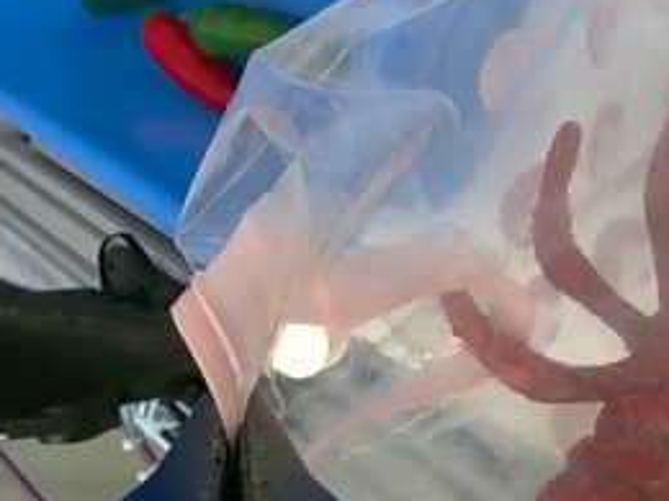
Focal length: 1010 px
### The spot at (x=150, y=52) — depth?
A. 599 mm B. 997 mm C. 217 mm D. 360 mm
A

### From where the camera is, is the spot at (x=222, y=78) the more distant one compared to the spot at (x=111, y=301)?
A. No B. Yes
B

### How much farther from the camera is the spot at (x=11, y=247) than the spot at (x=83, y=345)?
A. 1872 mm B. 3300 mm C. 1062 mm D. 602 mm
D

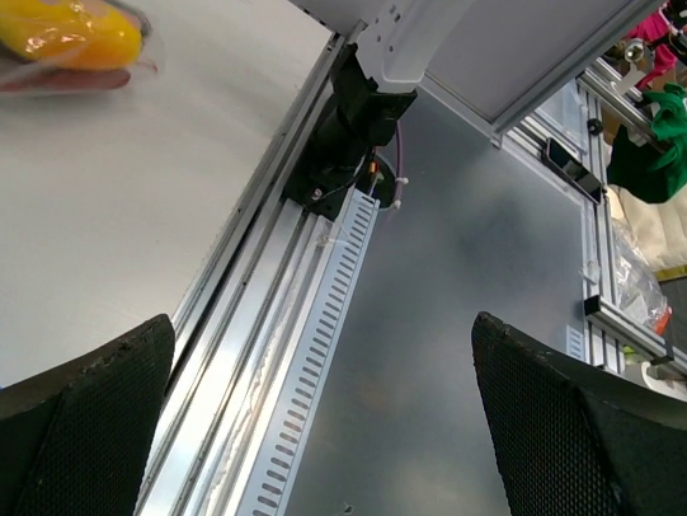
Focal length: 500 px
### The spot at (x=184, y=103) — depth?
A. 257 mm B. 1173 mm C. 549 mm
C

### From where the camera is, is the spot at (x=386, y=456) the more distant one compared to the spot at (x=555, y=43)?
A. Yes B. No
B

### How much farther from the camera is the spot at (x=583, y=106) than the spot at (x=57, y=48)?
A. 1472 mm B. 719 mm
B

